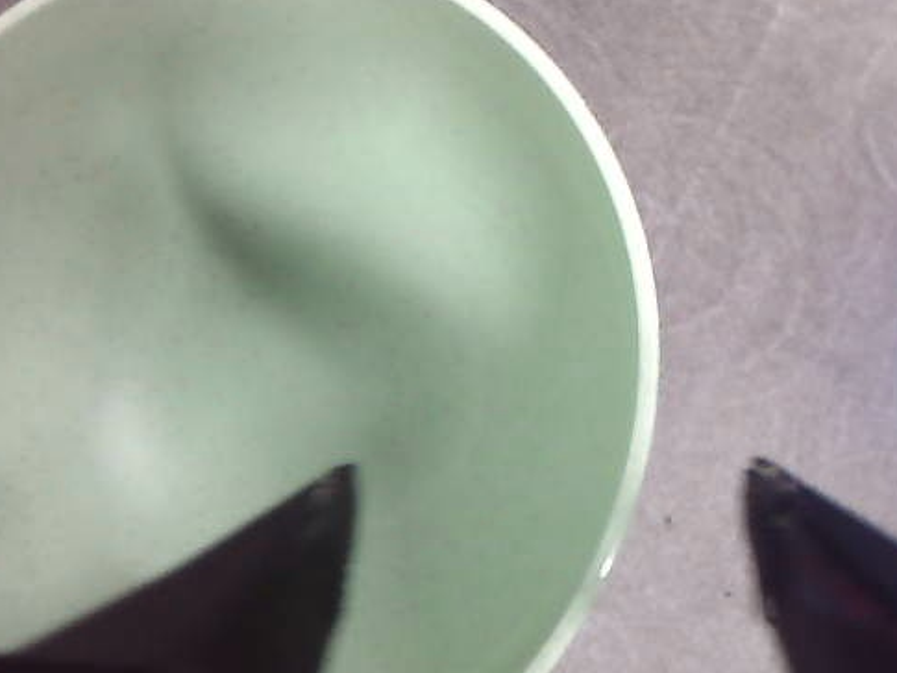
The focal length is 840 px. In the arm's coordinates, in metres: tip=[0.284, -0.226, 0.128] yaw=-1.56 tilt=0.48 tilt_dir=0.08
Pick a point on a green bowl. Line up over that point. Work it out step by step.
Green bowl: pixel (300, 263)
Where the gripper would land: (560, 473)
Error right in the picture ≈ -0.069 m
Error up in the picture ≈ 0.053 m
Picture right, in the arm's axes = (cos(yaw), sin(yaw)) = (cos(-1.56), sin(-1.56)) = (0.011, -1.000)
Picture up, in the arm's axes = (-sin(yaw), cos(yaw)) = (1.000, 0.011)
Move = error right × picture right + error up × picture up = -0.069 × (0.011, -1.000) + 0.053 × (1.000, 0.011) = (0.052, 0.070) m
New position = tip + move = (0.284, -0.226) + (0.052, 0.070) = (0.336, -0.156) m
Distance to move = √(0.052² + 0.070²) = 0.087 m
Lined up already (within 0.02 m)? 0.087 ≥ 0.02, so no
